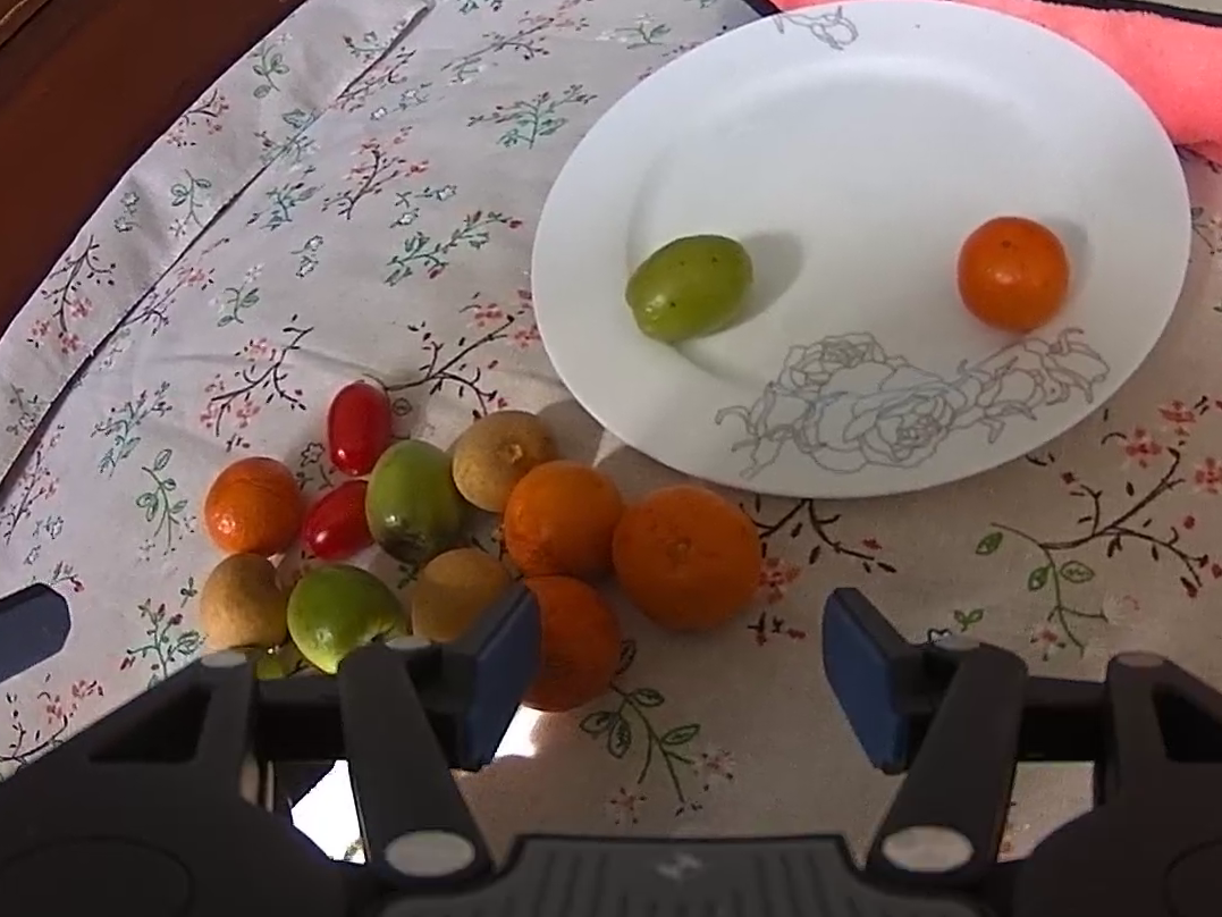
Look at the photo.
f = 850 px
<question>From where the camera stands, is the orange fruit near (685, 547) or the white plate closer?</question>
<answer>the orange fruit</answer>
<question>Is the orange fruit near (685, 547) more than 2 inches wide, edge to edge? Yes or no?</question>
<answer>no</answer>
